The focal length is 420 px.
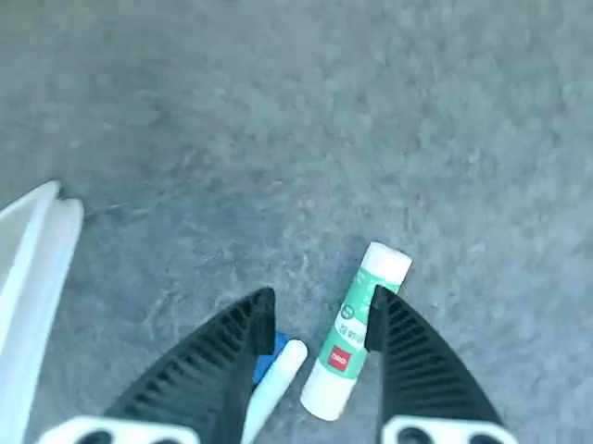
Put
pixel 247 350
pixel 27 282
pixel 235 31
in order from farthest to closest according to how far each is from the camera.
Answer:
pixel 235 31 → pixel 27 282 → pixel 247 350

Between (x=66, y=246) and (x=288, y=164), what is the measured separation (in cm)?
12.0

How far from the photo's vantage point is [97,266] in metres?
0.238

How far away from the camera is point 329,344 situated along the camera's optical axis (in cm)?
18.9

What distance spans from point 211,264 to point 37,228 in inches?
3.27

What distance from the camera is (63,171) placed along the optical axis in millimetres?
247

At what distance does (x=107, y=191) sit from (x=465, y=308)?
200 millimetres

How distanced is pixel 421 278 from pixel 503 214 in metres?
0.046

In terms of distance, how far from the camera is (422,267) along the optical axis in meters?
0.194

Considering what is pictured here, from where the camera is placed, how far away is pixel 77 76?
24.7cm

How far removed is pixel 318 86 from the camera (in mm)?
211

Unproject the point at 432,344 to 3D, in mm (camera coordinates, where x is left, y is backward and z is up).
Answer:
(-30, -102, -30)

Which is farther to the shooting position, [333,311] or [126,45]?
[126,45]

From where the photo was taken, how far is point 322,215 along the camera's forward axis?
20.7 cm

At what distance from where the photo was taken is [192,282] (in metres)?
0.222

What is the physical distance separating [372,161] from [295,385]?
0.117 metres

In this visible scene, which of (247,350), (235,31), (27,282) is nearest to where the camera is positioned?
(247,350)

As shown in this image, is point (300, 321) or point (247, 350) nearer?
point (247, 350)

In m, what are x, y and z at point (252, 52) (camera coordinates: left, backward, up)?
(0.029, -0.221, 0.090)

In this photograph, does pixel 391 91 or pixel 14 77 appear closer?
pixel 391 91

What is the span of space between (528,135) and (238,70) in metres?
0.145

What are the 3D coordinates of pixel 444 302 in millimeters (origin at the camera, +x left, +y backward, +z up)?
(-62, -191, -36)

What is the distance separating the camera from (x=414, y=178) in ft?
0.646
